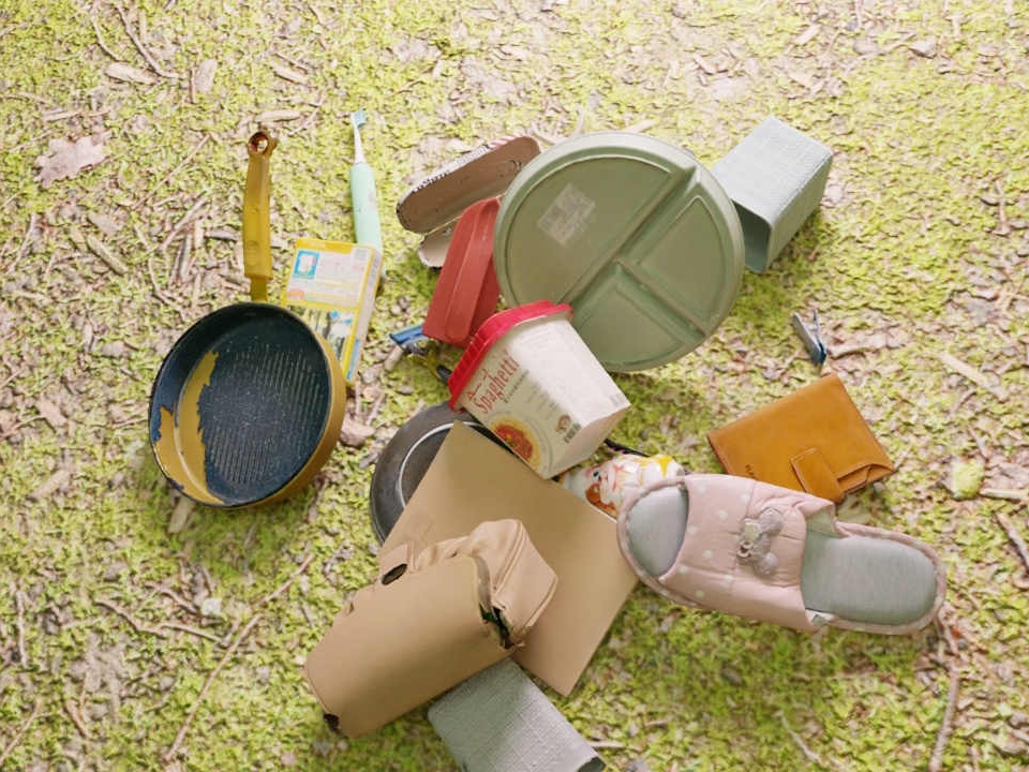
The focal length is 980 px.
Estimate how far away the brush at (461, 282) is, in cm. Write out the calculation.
Edges: (497, 197), (450, 344)
Real size across the view ~ 14.7 cm
Size in pixels = sqrt((497 - 450)**2 + (344 - 197)**2) = 154 px
Depth = focal length * real size / size in pixels = 980 * 14.7 / 154 = 93.5 cm
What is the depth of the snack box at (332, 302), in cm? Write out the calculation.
Edges: (377, 250), (346, 382)
Real size across the view ~ 13.4 cm
Size in pixels = sqrt((377 - 346)**2 + (382 - 250)**2) = 136 px
Depth = focal length * real size / size in pixels = 980 * 13.4 / 136 = 96.6 cm
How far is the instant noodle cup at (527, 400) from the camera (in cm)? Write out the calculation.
Edges: (476, 332), (609, 435)
Real size across the view ~ 14.6 cm
Size in pixels = sqrt((609 - 476)**2 + (435 - 332)**2) = 168 px
Depth = focal length * real size / size in pixels = 980 * 14.6 / 168 = 85.2 cm
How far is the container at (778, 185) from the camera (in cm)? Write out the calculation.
Edges: (833, 155), (745, 261)
Real size across the view ~ 13.4 cm
Size in pixels = sqrt((833 - 745)**2 + (261 - 155)**2) = 138 px
Depth = focal length * real size / size in pixels = 980 * 13.4 / 138 = 95.2 cm
